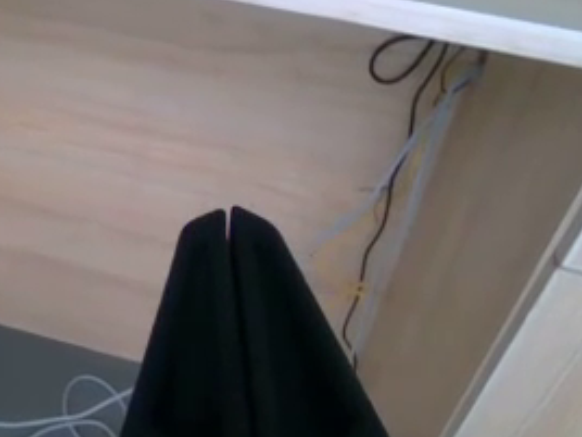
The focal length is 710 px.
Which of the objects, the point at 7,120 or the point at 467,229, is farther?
the point at 7,120

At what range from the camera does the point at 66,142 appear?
100.3 cm

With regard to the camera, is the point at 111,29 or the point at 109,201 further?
the point at 109,201

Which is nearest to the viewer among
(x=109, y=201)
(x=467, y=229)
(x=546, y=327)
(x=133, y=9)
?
(x=546, y=327)

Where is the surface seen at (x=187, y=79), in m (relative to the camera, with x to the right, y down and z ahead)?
(-0.135, -0.182, 0.929)

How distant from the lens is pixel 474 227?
0.676m

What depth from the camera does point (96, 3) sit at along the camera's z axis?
0.871 m

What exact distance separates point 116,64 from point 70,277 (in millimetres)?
421

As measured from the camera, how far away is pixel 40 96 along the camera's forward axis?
0.957 meters

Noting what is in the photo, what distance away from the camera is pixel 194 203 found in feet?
3.483

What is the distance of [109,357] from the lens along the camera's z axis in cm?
125.6

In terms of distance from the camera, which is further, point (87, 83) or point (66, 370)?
point (66, 370)

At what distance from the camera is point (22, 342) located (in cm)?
123.7

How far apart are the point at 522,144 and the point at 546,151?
51 millimetres

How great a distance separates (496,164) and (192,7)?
428 mm

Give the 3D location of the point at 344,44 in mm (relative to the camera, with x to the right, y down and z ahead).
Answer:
(64, -209, 888)

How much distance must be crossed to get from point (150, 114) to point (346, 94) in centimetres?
26.5

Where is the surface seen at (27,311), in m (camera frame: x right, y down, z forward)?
(-0.482, 0.174, 1.234)

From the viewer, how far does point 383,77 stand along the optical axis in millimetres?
909

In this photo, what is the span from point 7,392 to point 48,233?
0.986 ft

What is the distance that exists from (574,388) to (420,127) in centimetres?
45.3

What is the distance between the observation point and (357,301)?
111.2 centimetres

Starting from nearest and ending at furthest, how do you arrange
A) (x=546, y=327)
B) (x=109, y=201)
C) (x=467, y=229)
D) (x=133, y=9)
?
(x=546, y=327) < (x=467, y=229) < (x=133, y=9) < (x=109, y=201)
